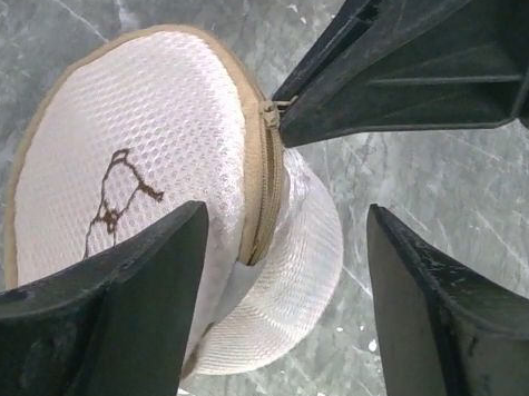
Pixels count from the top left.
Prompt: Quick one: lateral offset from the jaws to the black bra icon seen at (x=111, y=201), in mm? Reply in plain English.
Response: Probably 68 mm left.

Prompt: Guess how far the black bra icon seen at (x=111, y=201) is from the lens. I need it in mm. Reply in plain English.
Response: Close to 183 mm.

